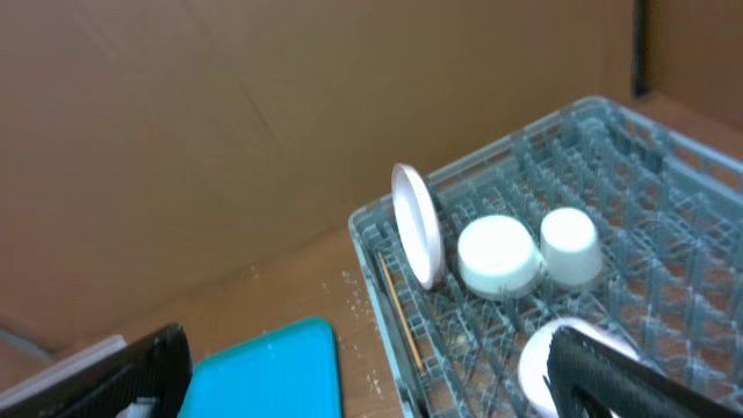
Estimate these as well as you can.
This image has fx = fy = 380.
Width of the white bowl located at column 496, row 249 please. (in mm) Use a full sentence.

The white bowl located at column 496, row 249 is roughly 106 millimetres across.

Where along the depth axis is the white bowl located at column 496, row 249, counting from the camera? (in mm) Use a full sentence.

From where the picture was taken, the white bowl located at column 496, row 249 is about 511 millimetres away.

